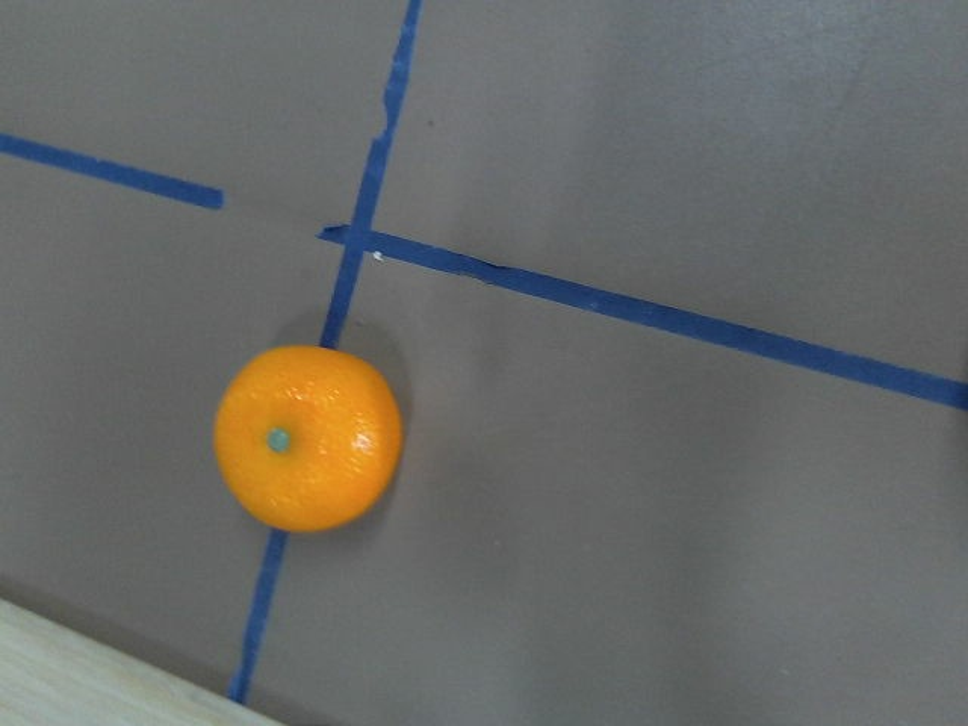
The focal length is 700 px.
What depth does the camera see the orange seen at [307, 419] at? 269 millimetres
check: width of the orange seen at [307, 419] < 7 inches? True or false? true
